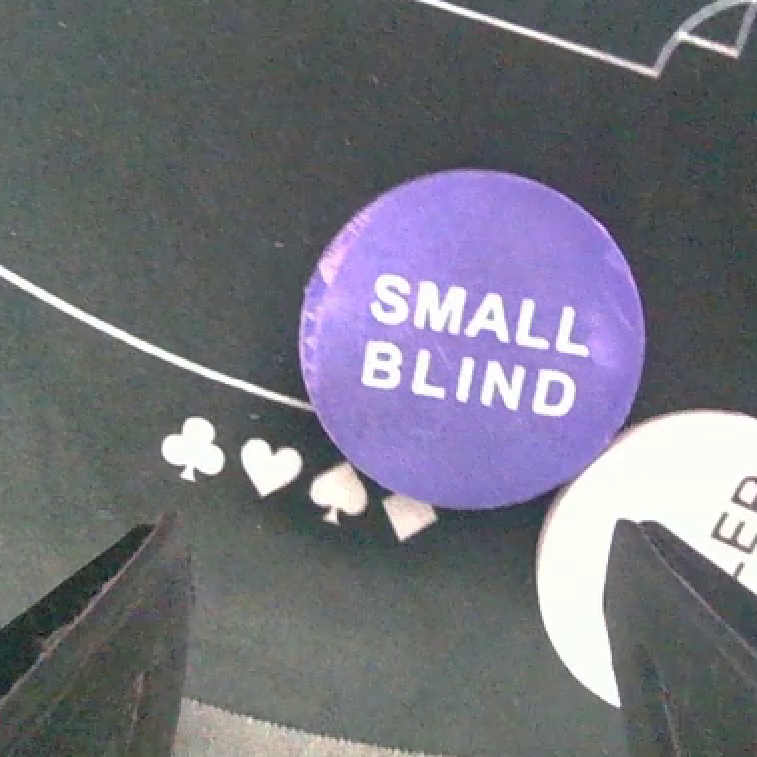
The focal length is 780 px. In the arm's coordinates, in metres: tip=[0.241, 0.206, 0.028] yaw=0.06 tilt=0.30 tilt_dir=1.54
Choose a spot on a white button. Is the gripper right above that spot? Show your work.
White button: at (724, 538)
Spot straight below the gripper: (394, 501)
Error right in the image ~ 0.047 m
Error up in the image ~ -0.006 m
Image right, in the arm's axes = (cos(yaw), sin(yaw)) = (cos(0.06), sin(0.06)) = (0.998, 0.060)
Image up, in the arm's axes = (-sin(yaw), cos(yaw)) = (-0.060, 0.998)
Move = error right * image right + error up * image up = 0.047 * (0.998, 0.060) + (-0.006) * (-0.060, 0.998) = (0.047, -0.003) m
Target = tip + move = (0.241, 0.206) + (0.047, -0.003) = (0.288, 0.203) m
Distance to move = sqrt(0.047**2 + (-0.003)**2) = 0.047 m
Lined up (within 0.02 m)? 0.047 >= 0.02, so no
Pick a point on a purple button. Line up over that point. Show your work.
Purple button: at (473, 337)
Spot straight below the gripper: (394, 501)
Error right in the image ~ 0.010 m
Error up in the image ~ 0.025 m
Image right, in the arm's axes = (cos(yaw), sin(yaw)) = (cos(0.06), sin(0.06)) = (0.998, 0.060)
Image up, in the arm's axes = (-sin(yaw), cos(yaw)) = (-0.060, 0.998)
Move = error right * image right + error up * image up = 0.010 * (0.998, 0.060) + 0.025 * (-0.060, 0.998) = (0.008, 0.026) m
Target = tip + move = (0.241, 0.206) + (0.008, 0.026) = (0.249, 0.232) m
Distance to move = sqrt(0.008**2 + 0.026**2) = 0.027 m
Lined up to begin with (within 0.02 m)? 0.027 >= 0.02, so no
